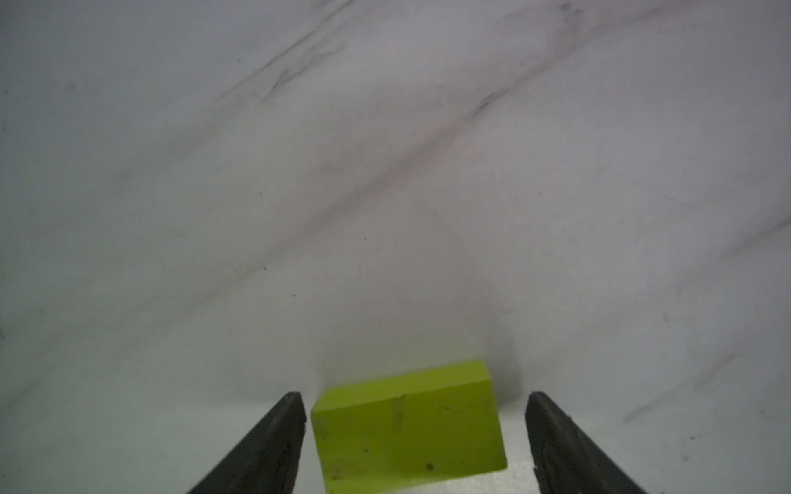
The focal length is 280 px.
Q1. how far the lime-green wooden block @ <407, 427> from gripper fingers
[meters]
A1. approx 0.010 meters

